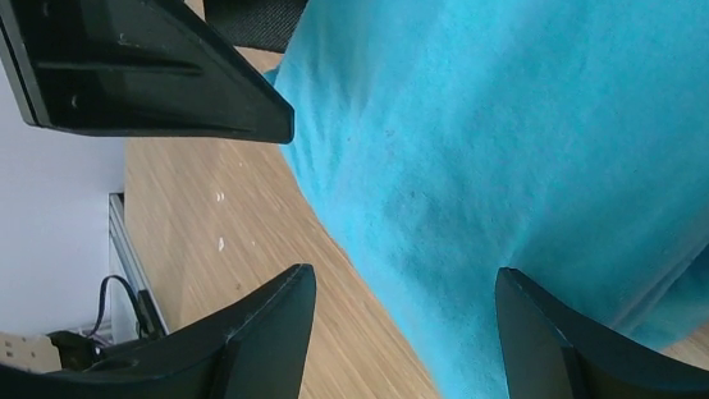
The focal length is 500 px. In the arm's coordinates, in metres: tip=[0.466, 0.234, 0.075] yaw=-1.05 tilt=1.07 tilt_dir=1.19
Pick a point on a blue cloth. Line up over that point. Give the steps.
Blue cloth: pixel (567, 96)
Where the gripper would land: (449, 268)
Error right in the image ≈ 0.037 m
Error up in the image ≈ 0.052 m
Image right, in the arm's axes = (cos(yaw), sin(yaw)) = (cos(-1.05), sin(-1.05)) = (0.498, -0.867)
Image up, in the arm's axes = (-sin(yaw), cos(yaw)) = (0.867, 0.498)
Move = error right · image right + error up · image up = 0.037 · (0.498, -0.867) + 0.052 · (0.867, 0.498) = (0.064, -0.006) m
New position = tip + move = (0.466, 0.234) + (0.064, -0.006) = (0.530, 0.228) m
Distance to move = √(0.064² + (-0.006)²) = 0.064 m
Lined up before moving (within 0.02 m)? 0.064 ≥ 0.02, so no
